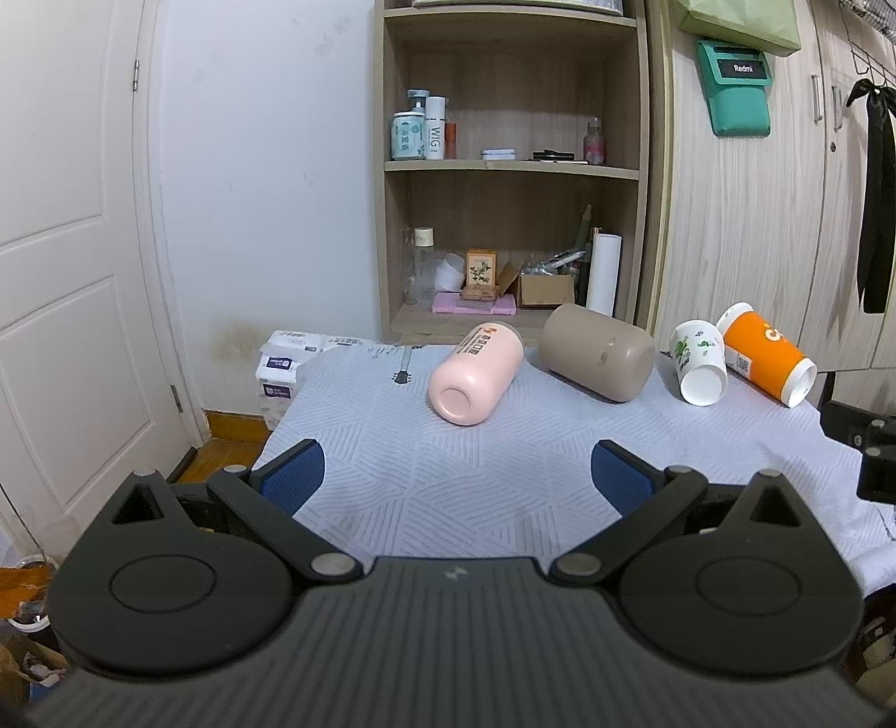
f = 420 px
the pink cup near 475,373 span across - 0.06 meters
straight-line distance the orange paper cup near 768,354 to the pink cup near 475,373 - 0.35 meters
closest between the taupe cup near 598,352 and the pale patterned cloth near 448,476 - The pale patterned cloth
range to the pink cup near 475,373 - 0.34 meters
